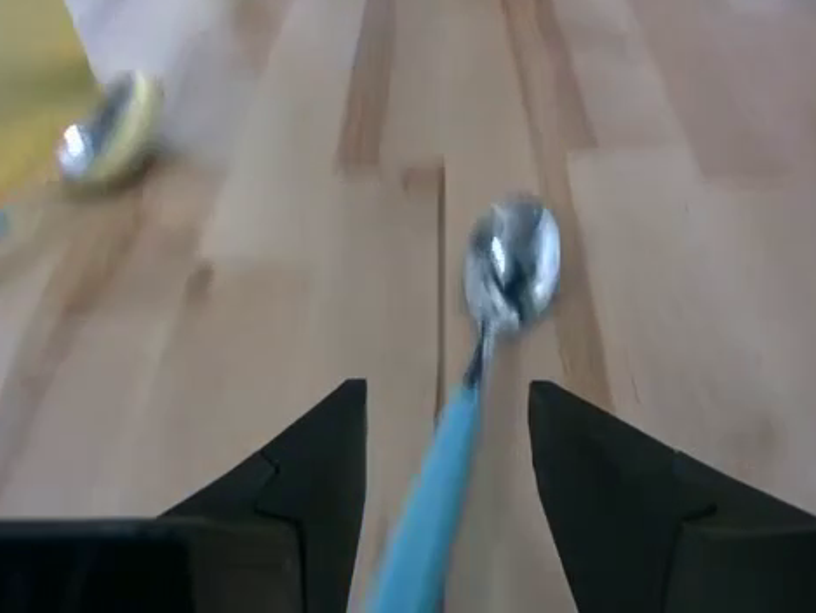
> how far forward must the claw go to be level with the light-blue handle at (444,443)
I'd say 2.5 cm.
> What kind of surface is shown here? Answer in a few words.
A light wooden surface made of strips
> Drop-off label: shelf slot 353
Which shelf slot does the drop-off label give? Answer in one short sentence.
The drop-off label gives shelf slot 353.
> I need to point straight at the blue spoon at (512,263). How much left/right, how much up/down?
Translate 2.3 cm to the right and 1.0 cm up.
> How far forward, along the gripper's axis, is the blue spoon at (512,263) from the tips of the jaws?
6.4 cm along the approach axis.
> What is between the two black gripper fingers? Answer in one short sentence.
The light-blue handle of a spoon is between the two black fingers.
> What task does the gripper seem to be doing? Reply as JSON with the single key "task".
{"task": "picking up a spoon"}
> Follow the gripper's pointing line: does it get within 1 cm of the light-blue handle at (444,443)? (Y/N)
N.
